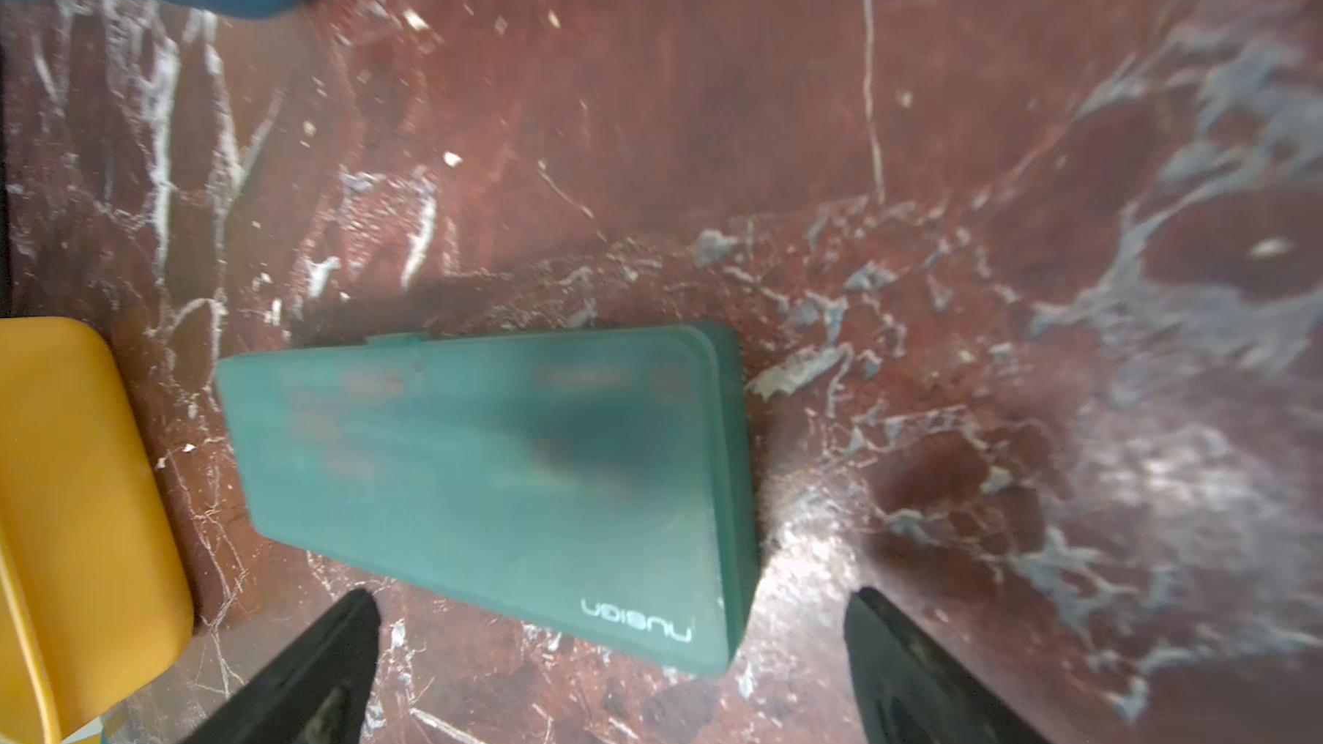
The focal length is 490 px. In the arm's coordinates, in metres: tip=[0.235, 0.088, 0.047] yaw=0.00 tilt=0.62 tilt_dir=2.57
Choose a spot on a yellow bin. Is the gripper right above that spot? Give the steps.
Yellow bin: pixel (42, 517)
Where the gripper would land: (641, 578)
Offset right in the picture: about -0.343 m
Offset up in the picture: about -0.068 m (as if seen from straight overhead; perspective puts the point's pixel above the landing spot)
Picture right, in the arm's axes = (cos(yaw), sin(yaw)) = (cos(0.00), sin(0.00)) = (1.000, 0.000)
Picture up, in the arm's axes = (-sin(yaw), cos(yaw)) = (0.000, 1.000)
Move = offset right * picture right + offset up * picture up = -0.343 * (1.000, 0.000) + (-0.068) * (0.000, 1.000) = (-0.343, -0.068) m
New position = tip + move = (0.235, 0.088) + (-0.343, -0.068) = (-0.108, 0.020) m
Length of the move = sqrt((-0.343)^2 + (-0.068)^2) = 0.350 m
Lined up (within 0.02 m)? 0.350 >= 0.02, so no
